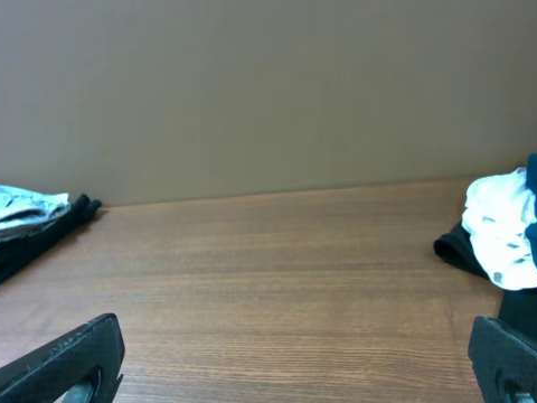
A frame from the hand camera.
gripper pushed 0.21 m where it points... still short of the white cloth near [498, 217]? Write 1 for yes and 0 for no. 1
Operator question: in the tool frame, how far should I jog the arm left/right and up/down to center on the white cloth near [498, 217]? right by 0.228 m, down by 0.126 m
